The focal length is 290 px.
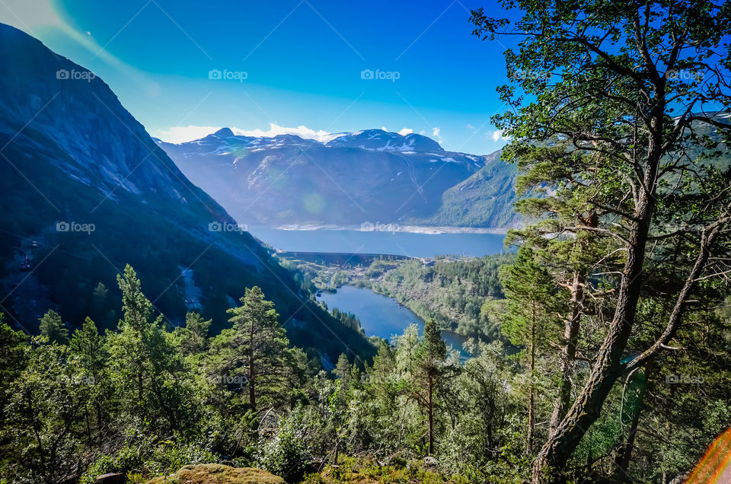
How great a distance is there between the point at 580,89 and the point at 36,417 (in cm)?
1672

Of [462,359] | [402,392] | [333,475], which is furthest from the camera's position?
[462,359]

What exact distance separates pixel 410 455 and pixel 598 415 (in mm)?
6788

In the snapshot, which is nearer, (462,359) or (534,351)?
(534,351)

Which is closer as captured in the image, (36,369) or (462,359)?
(36,369)

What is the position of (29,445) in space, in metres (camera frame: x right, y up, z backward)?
(-9.97, -6.04, -8.52)

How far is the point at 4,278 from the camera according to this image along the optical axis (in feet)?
215

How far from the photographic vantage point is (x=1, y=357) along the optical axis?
12.7 metres

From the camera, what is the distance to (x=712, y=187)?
5.18 metres

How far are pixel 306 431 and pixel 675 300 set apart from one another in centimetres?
1202

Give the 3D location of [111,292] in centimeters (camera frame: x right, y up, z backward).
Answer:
(-6514, -1299, -7369)

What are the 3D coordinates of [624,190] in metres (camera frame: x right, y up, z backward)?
(6.91, 1.37, -7.66)

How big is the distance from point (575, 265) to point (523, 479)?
6.54m

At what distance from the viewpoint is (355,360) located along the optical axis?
7194cm

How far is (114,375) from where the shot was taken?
15602 mm

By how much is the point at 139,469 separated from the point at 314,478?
14.2 ft

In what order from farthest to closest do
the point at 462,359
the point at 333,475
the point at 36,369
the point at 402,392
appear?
the point at 462,359, the point at 402,392, the point at 36,369, the point at 333,475

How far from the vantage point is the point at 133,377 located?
16312mm

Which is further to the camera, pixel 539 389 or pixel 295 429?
pixel 539 389

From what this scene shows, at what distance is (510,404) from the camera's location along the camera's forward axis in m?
16.9

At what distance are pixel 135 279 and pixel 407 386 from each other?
73.4ft

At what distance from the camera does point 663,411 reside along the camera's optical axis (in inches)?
603

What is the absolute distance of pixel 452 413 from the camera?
17422mm
